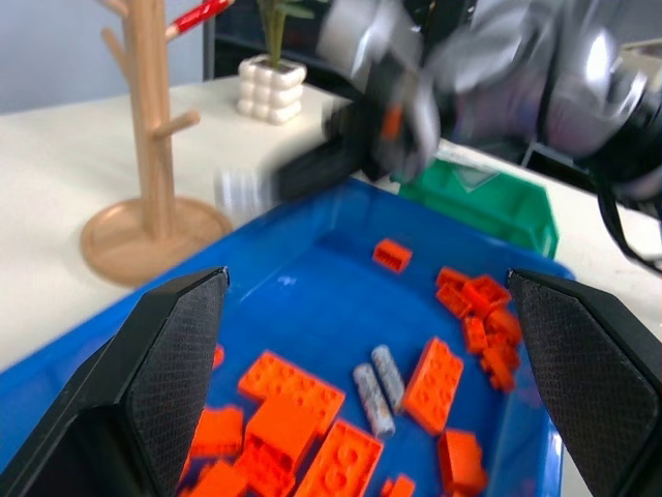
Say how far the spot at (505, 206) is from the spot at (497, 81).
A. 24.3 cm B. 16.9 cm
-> A
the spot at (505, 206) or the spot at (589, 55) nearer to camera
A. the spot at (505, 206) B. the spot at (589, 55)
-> B
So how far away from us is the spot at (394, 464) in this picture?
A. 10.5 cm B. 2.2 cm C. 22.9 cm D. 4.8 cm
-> C
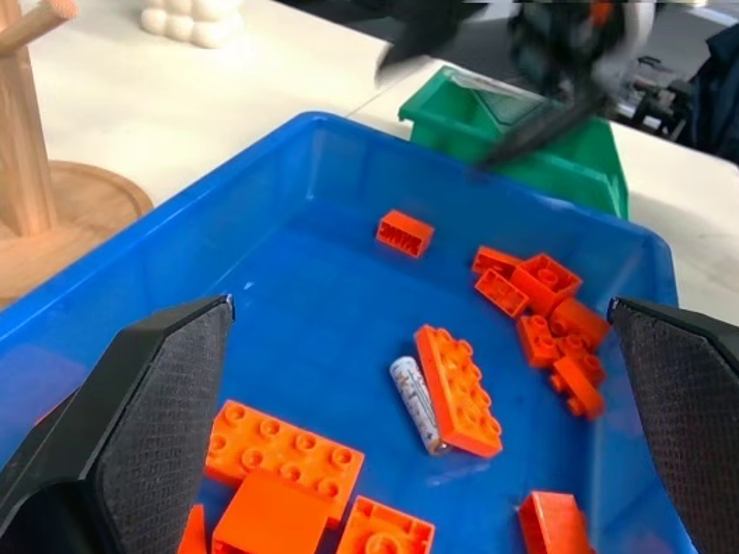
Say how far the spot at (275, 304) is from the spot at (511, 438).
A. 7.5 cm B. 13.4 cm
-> B
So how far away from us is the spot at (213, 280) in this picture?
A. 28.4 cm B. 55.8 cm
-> A
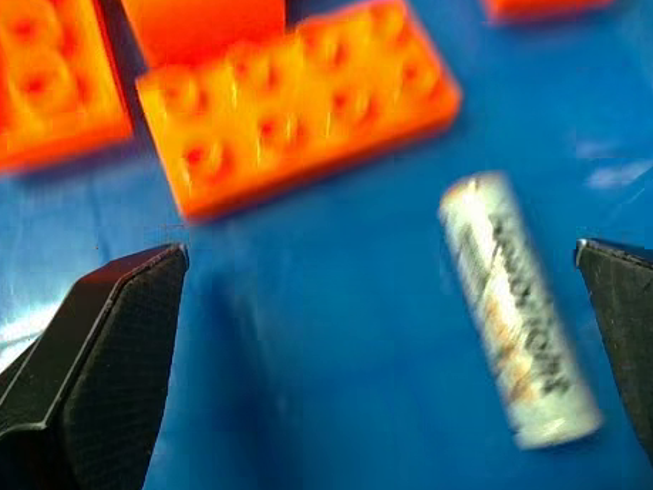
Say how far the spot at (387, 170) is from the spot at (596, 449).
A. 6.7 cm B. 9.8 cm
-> A
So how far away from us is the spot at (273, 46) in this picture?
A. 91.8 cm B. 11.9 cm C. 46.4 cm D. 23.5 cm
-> B
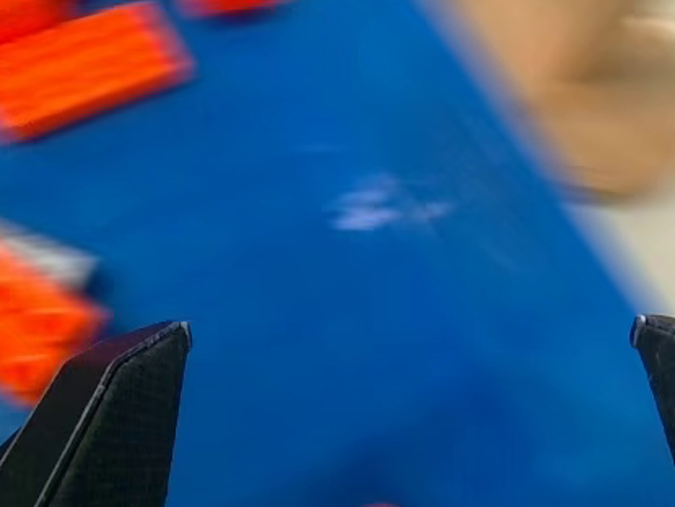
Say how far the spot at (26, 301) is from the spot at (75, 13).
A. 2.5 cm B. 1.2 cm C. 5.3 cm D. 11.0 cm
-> D
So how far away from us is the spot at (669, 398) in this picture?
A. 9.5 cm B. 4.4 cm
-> A
